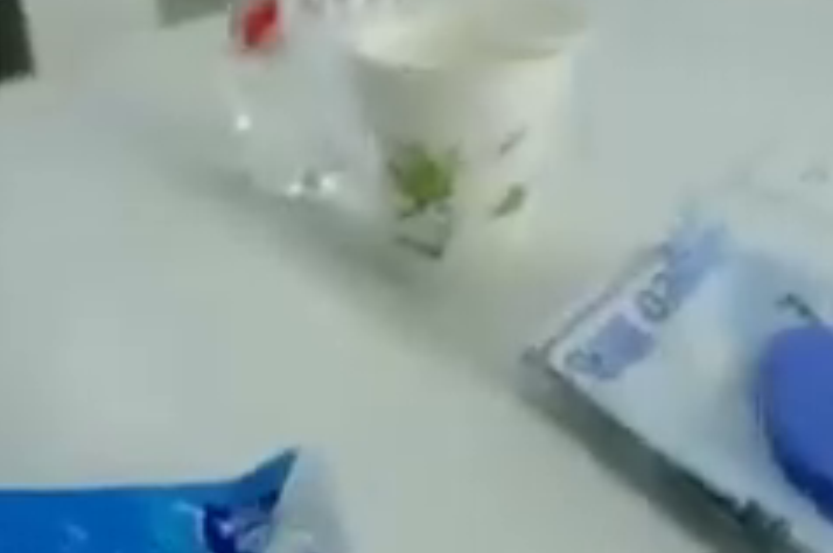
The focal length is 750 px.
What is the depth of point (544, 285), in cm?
24.8
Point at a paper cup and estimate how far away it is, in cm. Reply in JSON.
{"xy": [463, 82], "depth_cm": 20.8}
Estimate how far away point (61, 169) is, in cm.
36.6
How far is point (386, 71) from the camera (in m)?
0.218
